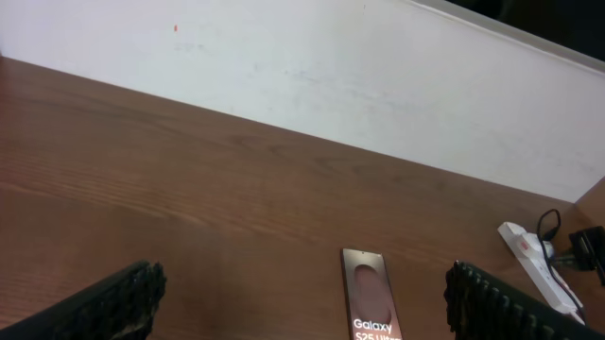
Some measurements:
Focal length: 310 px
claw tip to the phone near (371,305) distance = 40.7 cm
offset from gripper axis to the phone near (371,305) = right by 9.8 cm, down by 30.7 cm
